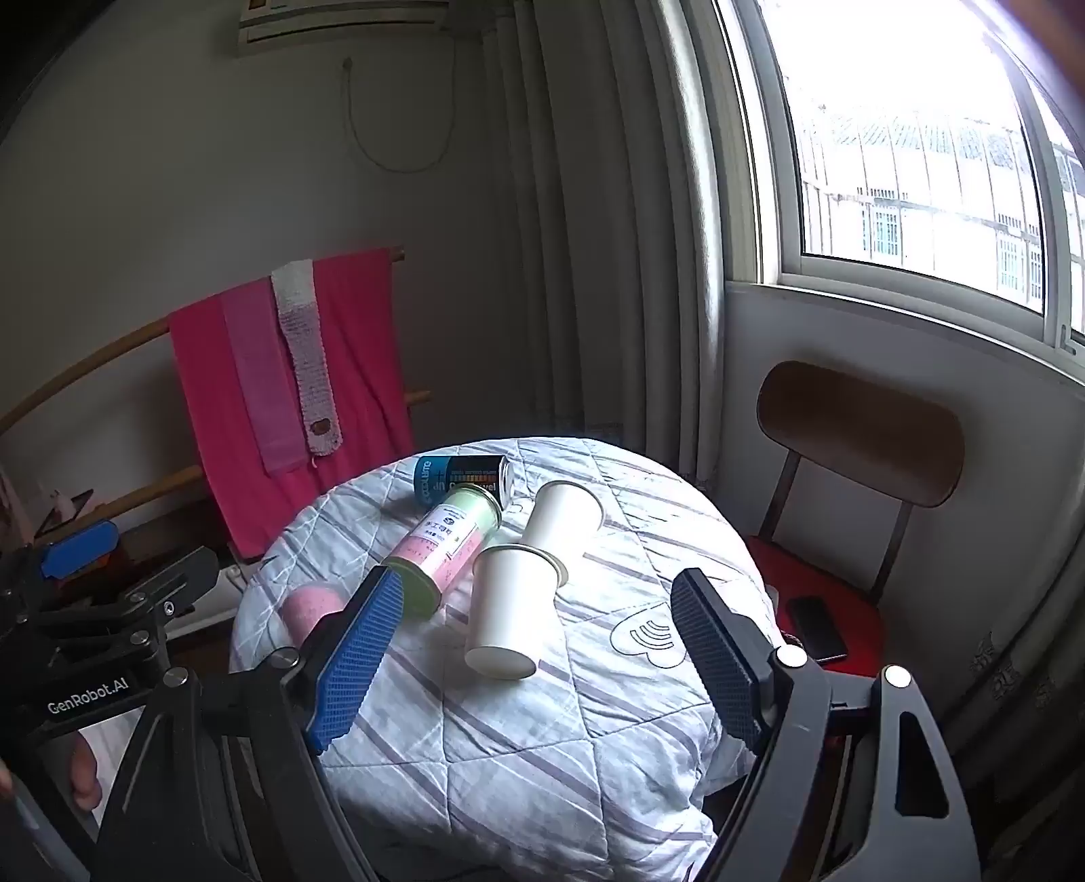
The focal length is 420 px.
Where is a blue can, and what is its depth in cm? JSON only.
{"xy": [435, 473], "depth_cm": 48.6}
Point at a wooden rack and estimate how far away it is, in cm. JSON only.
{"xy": [190, 475], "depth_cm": 93.3}
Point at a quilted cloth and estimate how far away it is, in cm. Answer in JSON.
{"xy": [578, 770], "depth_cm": 21.2}
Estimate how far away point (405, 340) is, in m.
1.437
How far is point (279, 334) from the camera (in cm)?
99.3
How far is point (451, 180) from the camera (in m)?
1.306
